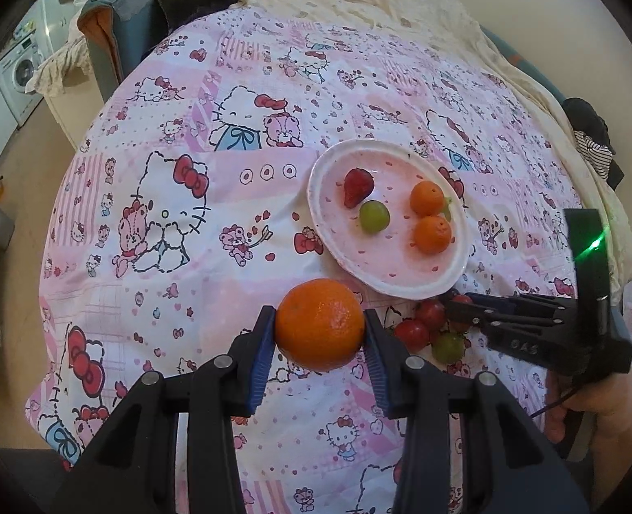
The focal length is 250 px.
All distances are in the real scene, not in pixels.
**Question:** How much distance lies between the point at <484, 169> and the point at <474, 143>, point to point?
**Answer:** Measured point to point, the point at <484, 169> and the point at <474, 143> are 66 millimetres apart.

**Question:** Does the point at <214, 395> lie beyond 50 millimetres of the camera?
**Answer:** yes

**Question:** i need the depth for the point at <362, 284>
**Answer:** The depth of the point at <362, 284> is 226 millimetres.

**Question:** How far is the point at <396, 431> from where the picture was taken?
**Answer:** Relative to the camera, the point at <396, 431> sits at a depth of 162 millimetres.

**Question:** If you measured straight from the point at <189, 353> to the point at <396, 431> with a ruler, what would you get?
**Answer:** The real-world distance between the point at <189, 353> and the point at <396, 431> is approximately 177 millimetres.

